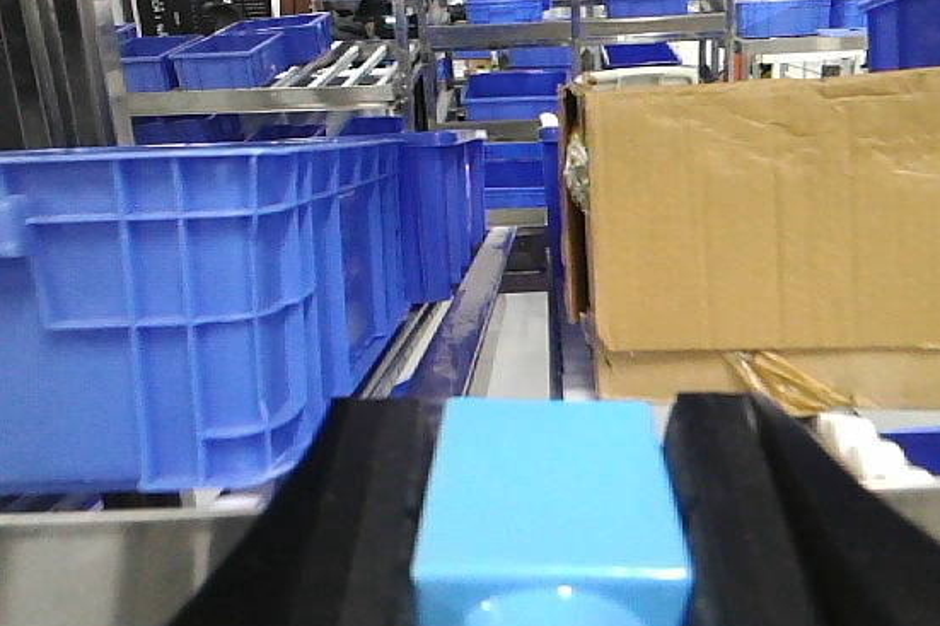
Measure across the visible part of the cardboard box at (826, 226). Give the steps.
Physical span ≈ 18.0 cm
Opposite edges: (826, 81), (826, 406)
Span in pixels = 406 - 81 = 325 px
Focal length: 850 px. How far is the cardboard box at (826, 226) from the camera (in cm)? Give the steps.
Distance from the camera = focal length * physical span / span in pixels = 850 * 18.0 / 325 = 47.1 cm
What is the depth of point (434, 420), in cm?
10.4
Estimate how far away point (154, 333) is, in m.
0.38
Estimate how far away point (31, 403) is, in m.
0.38
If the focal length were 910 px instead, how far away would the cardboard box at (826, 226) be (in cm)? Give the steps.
Distance from the camera = focal length * physical span / span in pixels = 910 * 18.0 / 325 = 50.4 cm
